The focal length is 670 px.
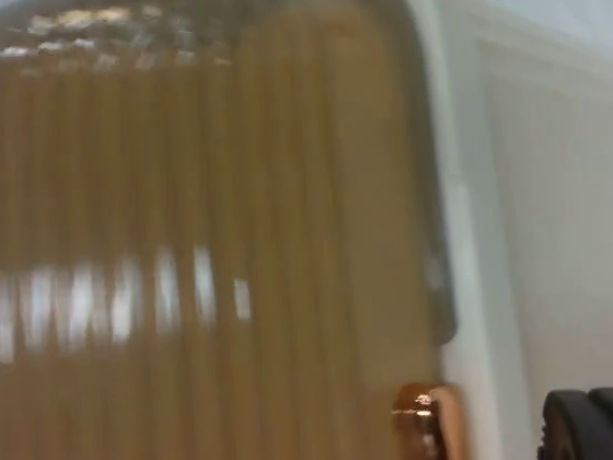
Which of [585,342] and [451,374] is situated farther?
[585,342]

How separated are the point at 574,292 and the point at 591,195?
44mm

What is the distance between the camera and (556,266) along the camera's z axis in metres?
0.228

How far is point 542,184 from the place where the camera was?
0.764ft

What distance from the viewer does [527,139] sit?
0.764ft

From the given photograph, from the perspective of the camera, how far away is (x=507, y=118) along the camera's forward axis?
0.228 metres

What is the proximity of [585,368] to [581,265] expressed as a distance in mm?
37

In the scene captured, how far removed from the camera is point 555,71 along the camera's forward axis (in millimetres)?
262

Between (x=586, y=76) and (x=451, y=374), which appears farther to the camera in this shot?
(x=586, y=76)

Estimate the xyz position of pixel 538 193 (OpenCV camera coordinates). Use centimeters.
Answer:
(8.0, -1.3, 23.0)

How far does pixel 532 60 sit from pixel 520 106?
2.9 centimetres

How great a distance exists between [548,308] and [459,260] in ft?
0.205

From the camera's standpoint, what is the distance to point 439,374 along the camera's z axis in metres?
0.168

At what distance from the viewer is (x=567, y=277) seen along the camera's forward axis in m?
0.231

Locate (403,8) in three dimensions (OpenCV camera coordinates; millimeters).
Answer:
(27, -62, 191)

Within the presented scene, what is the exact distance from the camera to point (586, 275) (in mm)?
239

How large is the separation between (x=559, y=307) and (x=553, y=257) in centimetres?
1.7

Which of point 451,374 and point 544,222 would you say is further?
point 544,222

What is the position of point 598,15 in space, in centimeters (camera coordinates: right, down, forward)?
(11.5, -8.4, 26.7)

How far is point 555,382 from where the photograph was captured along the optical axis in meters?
0.208

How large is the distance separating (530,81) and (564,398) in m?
0.162
